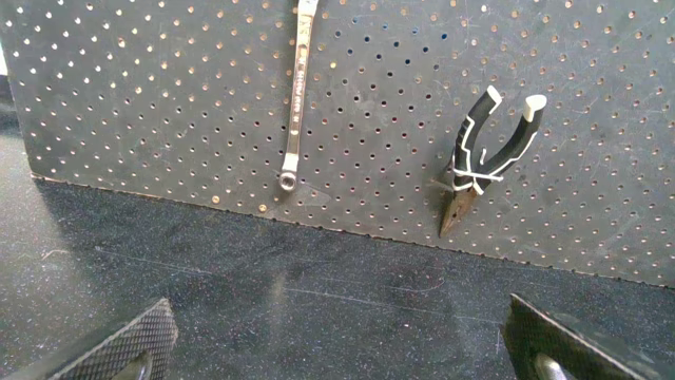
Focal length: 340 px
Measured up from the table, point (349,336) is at 0.0cm.
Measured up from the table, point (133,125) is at 8.0cm.
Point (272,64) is 16.0cm above the table.
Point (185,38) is 17.0cm above the table.
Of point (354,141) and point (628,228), point (354,141) is higher.
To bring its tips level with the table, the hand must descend 15.2cm.
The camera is 23.2cm above the table.
